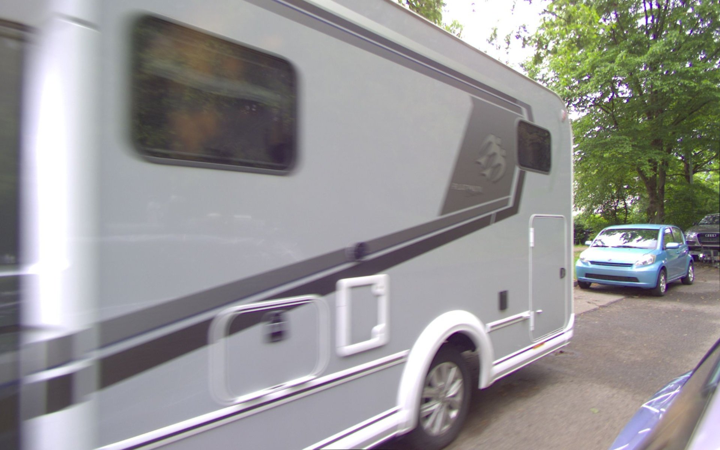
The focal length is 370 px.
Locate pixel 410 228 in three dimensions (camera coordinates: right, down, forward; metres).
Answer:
(0.32, 0.04, 2.12)

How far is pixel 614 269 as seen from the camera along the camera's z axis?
8255 mm

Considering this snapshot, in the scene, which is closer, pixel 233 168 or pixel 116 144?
pixel 116 144

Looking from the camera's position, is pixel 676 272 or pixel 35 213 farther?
pixel 676 272

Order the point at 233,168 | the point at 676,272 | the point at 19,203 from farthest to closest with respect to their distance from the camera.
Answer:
the point at 676,272
the point at 233,168
the point at 19,203

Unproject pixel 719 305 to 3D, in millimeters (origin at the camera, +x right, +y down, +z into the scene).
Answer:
(6551, 1475, 6699)

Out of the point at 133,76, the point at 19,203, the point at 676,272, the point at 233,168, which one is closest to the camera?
the point at 19,203

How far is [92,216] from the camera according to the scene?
1241 millimetres

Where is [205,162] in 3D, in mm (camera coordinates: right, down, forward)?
(-558, -210, 1389)

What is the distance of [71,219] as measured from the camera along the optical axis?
122 cm

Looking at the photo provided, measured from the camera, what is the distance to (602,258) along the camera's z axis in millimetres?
8499

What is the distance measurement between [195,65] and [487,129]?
213cm

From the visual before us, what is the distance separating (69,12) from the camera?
4.01 ft

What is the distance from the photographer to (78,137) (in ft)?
4.03

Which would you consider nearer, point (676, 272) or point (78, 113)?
point (78, 113)

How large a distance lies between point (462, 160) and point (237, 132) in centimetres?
157

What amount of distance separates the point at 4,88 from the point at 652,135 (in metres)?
18.4

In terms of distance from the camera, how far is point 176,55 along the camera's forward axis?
4.46 ft

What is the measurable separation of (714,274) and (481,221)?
40.8 feet

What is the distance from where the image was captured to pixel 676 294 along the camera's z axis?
7.85 meters

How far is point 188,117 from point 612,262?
31.0ft

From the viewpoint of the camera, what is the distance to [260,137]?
171 centimetres

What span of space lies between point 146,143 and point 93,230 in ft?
1.19
